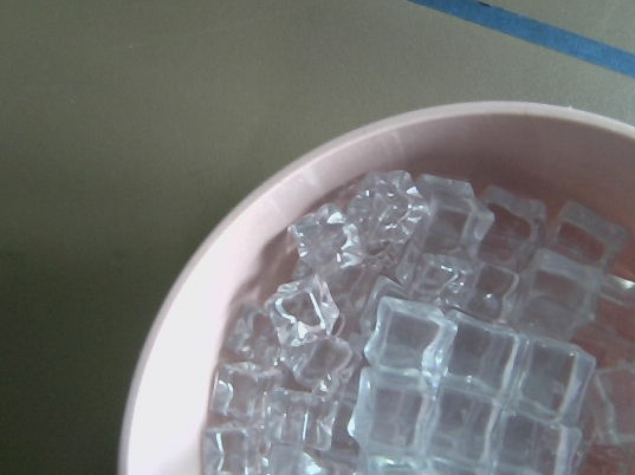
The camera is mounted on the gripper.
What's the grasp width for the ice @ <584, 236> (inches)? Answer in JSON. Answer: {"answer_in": 0.9}
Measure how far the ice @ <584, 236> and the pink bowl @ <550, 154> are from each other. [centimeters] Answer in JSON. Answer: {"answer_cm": 4.5}
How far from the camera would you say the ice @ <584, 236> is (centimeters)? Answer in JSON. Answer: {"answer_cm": 19.5}
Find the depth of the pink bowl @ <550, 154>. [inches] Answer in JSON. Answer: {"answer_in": 6.6}
